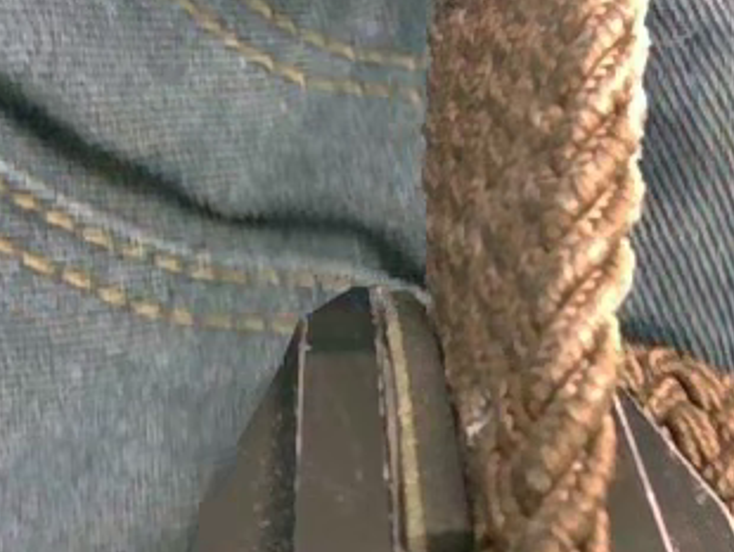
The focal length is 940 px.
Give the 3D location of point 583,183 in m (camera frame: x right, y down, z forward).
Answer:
(0.014, -0.006, 0.061)

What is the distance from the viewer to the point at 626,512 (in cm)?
6.2

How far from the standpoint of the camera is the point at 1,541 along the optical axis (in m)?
0.089

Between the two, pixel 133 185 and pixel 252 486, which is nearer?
pixel 252 486

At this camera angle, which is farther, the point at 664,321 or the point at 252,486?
the point at 664,321

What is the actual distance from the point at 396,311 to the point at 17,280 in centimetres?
4.2

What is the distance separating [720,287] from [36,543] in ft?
0.241

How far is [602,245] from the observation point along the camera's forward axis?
6.0 centimetres

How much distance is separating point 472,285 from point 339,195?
0.156 feet

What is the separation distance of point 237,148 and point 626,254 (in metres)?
0.060

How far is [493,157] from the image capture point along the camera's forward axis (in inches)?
2.79

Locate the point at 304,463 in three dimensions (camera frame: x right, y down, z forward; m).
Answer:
(-0.004, 0.013, 0.066)

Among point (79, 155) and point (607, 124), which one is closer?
point (607, 124)

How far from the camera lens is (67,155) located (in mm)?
102

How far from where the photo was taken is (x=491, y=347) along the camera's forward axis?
6.5 cm

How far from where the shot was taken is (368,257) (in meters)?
0.118

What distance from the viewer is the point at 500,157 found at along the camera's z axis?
7.0 cm

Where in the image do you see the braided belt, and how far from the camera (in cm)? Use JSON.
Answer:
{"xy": [533, 299], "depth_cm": 6.1}
